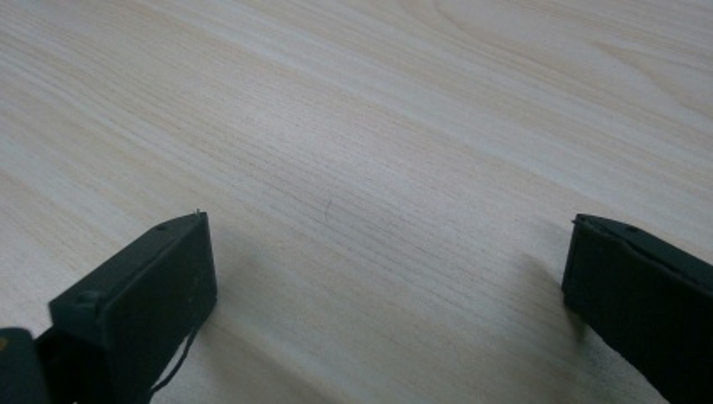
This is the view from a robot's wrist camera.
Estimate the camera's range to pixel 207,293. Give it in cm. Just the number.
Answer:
8.3
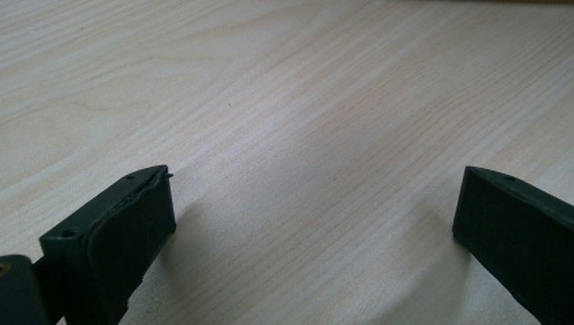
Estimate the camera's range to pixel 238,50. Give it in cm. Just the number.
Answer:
13.2
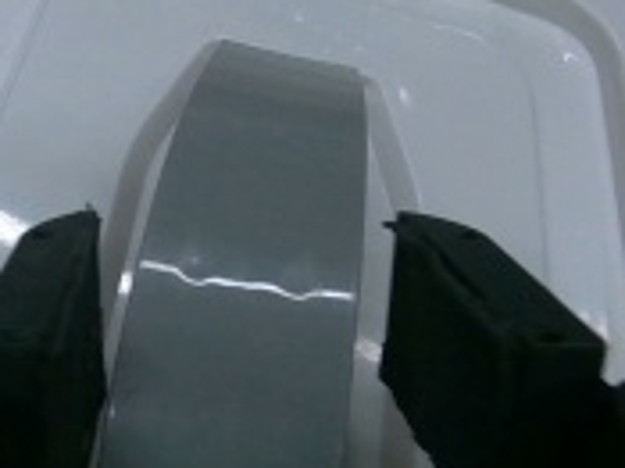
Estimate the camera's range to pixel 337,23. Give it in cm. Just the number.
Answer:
16.4
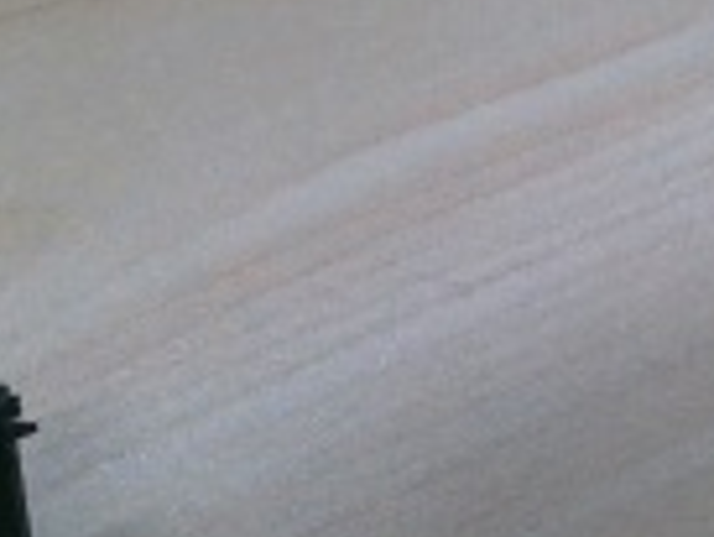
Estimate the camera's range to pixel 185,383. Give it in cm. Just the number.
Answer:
10.9
